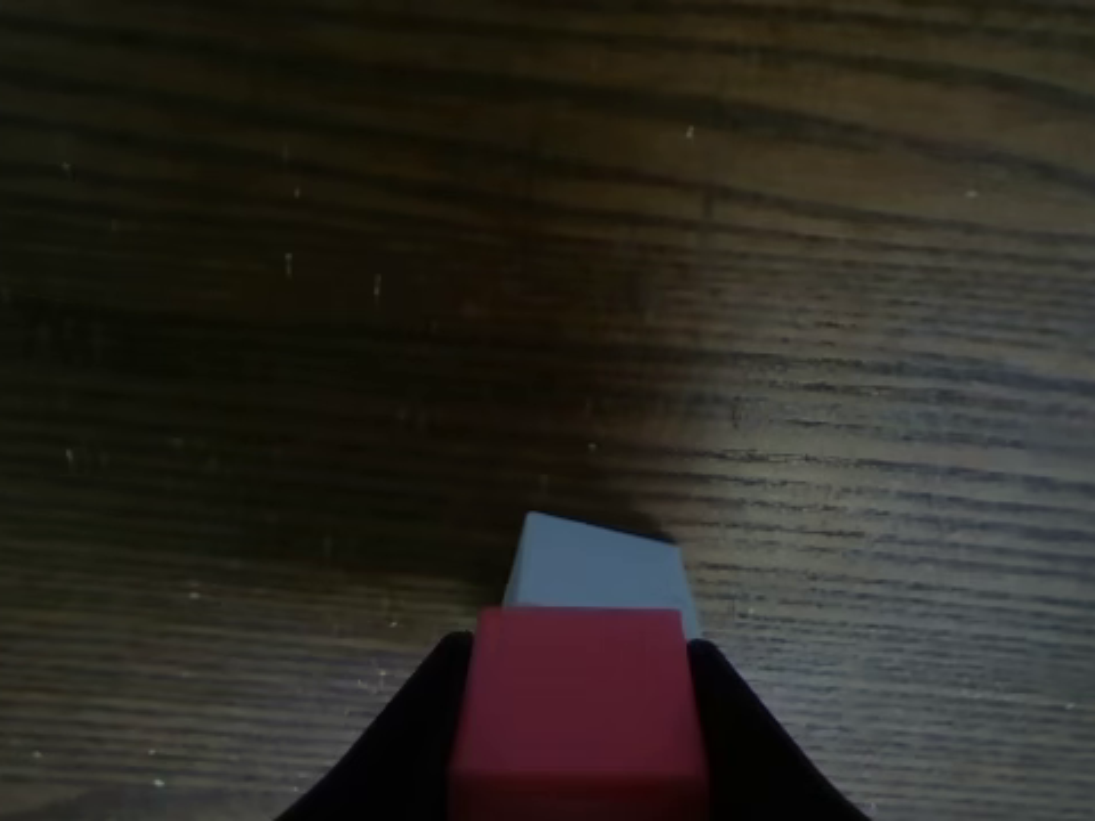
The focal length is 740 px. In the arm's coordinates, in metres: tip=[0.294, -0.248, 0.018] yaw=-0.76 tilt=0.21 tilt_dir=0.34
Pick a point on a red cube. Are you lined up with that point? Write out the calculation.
Red cube: at (578, 740)
Going straight down, the gripper lands at: (566, 578)
Error right in the image ≈ 0.000 m
Error up in the image ≈ 0.009 m (as if seen from straight overhead; perspective puts the point's pixel below the landing spot)
Image right, in the arm's axes = (cos(yaw), sin(yaw)) = (cos(-0.76), sin(-0.76)) = (0.725, -0.689)
Image up, in the arm's axes = (-sin(yaw), cos(yaw)) = (0.689, 0.725)
Move = error right × image right + error up × image up = 0.000 × (0.725, -0.689) + 0.009 × (0.689, 0.725) = (0.006, 0.007) m
Goal = tip + move = (0.294, -0.248) + (0.006, 0.007) = (0.300, -0.241) m
Length of the move = √(0.006² + 0.007²) = 0.009 m
Lined up (within 0.02 m)? 0.009 < 0.02, so yes
